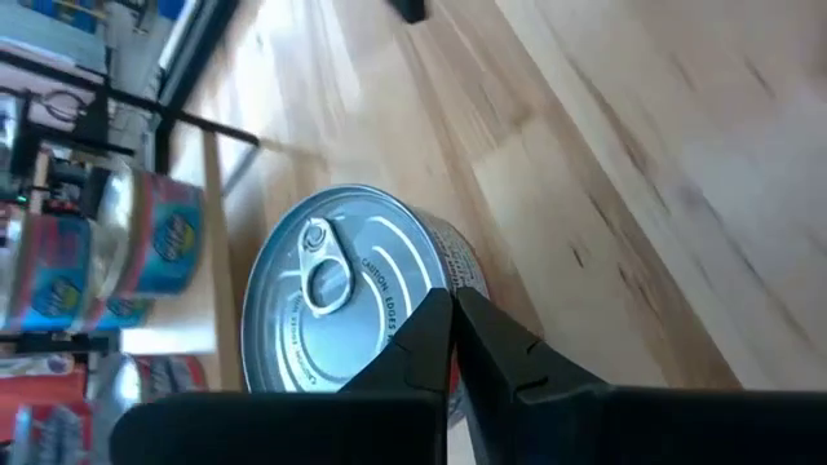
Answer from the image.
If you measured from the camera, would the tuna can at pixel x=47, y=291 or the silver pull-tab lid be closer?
The silver pull-tab lid.
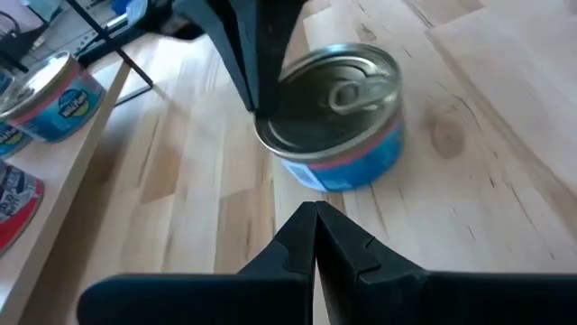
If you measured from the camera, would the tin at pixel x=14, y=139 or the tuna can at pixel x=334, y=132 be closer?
The tuna can.
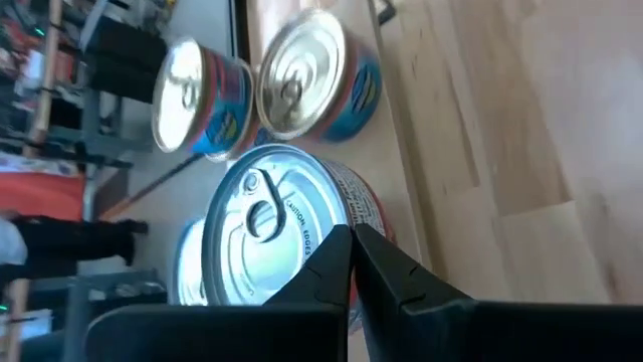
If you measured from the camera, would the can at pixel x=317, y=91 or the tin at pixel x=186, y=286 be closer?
The can.
